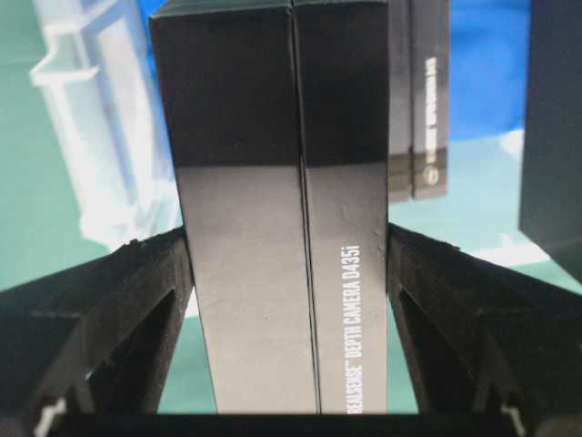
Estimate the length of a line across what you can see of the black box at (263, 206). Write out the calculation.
Physical size ~ 5.3 cm
Endpoints: (181, 206), (386, 206)
Size in the image = 386 - 181 = 205 px
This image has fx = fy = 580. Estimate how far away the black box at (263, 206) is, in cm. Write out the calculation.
Distance from the camera = focal length * physical size / size in the image = 580 * 5.3 / 205 = 15.0 cm
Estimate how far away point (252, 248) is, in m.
0.155
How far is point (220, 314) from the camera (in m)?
0.165
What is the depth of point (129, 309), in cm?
12.2
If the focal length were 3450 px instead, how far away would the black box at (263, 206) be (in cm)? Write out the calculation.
Distance from the camera = focal length * physical size / size in the image = 3450 * 5.3 / 205 = 89.2 cm
